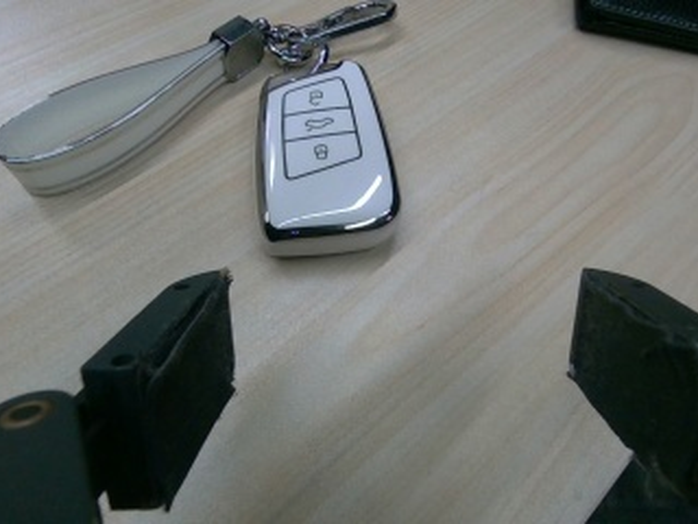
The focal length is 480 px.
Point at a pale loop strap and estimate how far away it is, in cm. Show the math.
Position in the image: (75, 136)
Opposite edges: (10, 168), (262, 42)
Apparent size = √((262 - 10)² + (168 - 42)²) = 282 px
Real size ≈ 8.9 cm
Distance from the camera = focal length · real size / apparent size = 480 · 8.9 / 282 = 15.1 cm
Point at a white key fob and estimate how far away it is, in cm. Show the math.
Position in the image: (326, 169)
Opposite edges: (258, 167), (388, 151)
Apparent size = √((388 - 258)² + (167 - 151)²) = 131 px
Real size ≈ 3.9 cm
Distance from the camera = focal length · real size / apparent size = 480 · 3.9 / 131 = 14.3 cm
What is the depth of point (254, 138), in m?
0.158
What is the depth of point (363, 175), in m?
0.135
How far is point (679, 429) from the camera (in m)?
0.068
